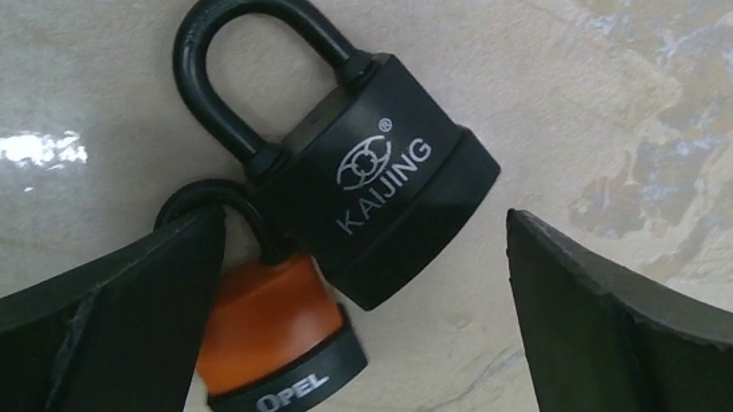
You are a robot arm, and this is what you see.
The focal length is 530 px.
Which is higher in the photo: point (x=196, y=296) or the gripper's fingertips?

the gripper's fingertips

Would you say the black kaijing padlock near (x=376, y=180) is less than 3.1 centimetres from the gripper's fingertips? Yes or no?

yes

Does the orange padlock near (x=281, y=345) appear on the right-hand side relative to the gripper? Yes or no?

no

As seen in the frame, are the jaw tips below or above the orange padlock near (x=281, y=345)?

above

